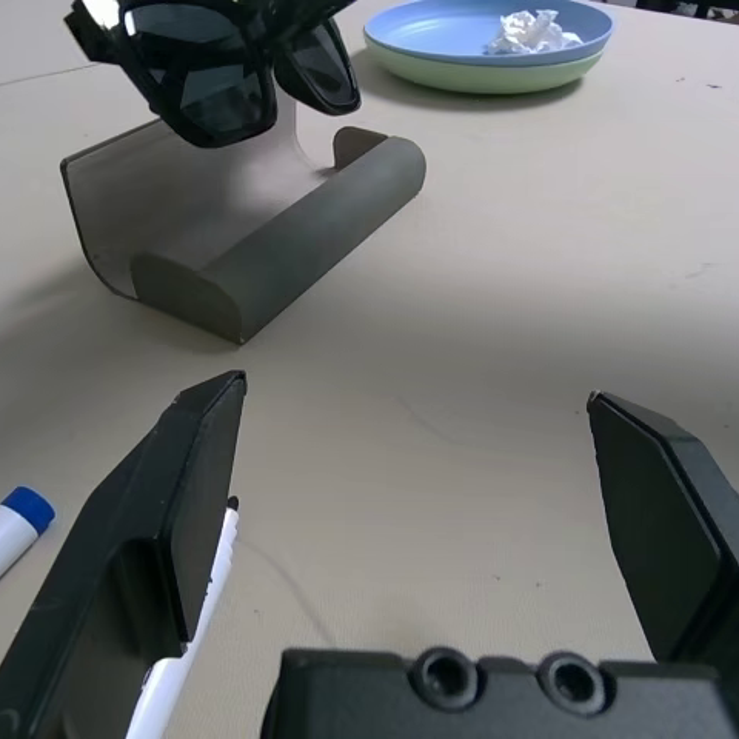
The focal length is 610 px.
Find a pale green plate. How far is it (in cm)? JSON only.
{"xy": [487, 77], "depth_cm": 42.2}
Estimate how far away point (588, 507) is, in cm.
19.0
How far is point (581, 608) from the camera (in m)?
0.17
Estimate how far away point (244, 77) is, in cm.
20.8
